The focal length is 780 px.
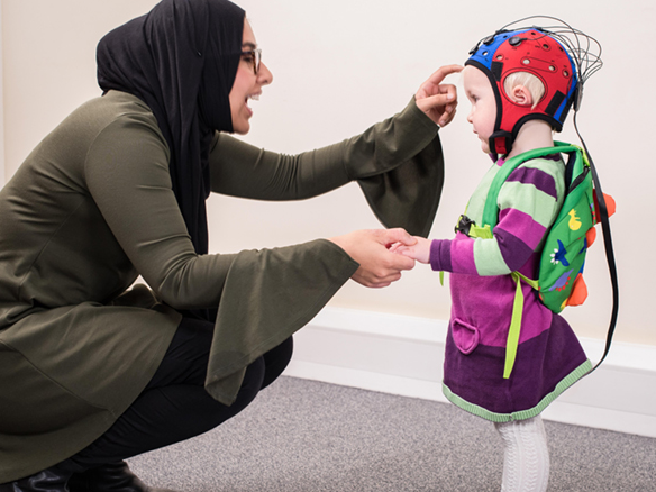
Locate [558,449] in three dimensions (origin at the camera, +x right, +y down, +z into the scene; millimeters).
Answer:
(616, 544, 2043)

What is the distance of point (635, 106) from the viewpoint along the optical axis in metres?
2.21

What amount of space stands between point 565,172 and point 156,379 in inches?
33.6

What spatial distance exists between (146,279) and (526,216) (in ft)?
2.24

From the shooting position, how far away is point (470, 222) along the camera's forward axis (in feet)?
4.95

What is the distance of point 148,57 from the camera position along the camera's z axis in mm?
1479

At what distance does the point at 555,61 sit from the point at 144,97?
77 centimetres

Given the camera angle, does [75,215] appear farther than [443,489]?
No

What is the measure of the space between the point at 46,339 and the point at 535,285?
35.4 inches

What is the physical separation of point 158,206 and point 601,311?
1497mm

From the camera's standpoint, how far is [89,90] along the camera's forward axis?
267cm

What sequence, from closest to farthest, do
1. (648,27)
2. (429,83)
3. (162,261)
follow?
(162,261)
(429,83)
(648,27)

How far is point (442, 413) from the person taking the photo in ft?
7.62

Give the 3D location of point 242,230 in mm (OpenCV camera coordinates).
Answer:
(-327, -57, 2993)

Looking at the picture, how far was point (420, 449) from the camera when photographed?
2.03 m

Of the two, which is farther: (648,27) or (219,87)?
(648,27)

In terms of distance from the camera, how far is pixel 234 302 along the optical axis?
52.4 inches

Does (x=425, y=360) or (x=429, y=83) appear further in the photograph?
(x=425, y=360)

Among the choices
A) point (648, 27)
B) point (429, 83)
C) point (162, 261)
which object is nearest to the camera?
point (162, 261)

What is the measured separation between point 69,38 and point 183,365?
1.52 meters

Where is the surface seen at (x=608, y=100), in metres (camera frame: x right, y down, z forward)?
(0.81, -0.42, 2.24)

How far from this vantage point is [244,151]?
1.82 meters

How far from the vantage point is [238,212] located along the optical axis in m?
3.00
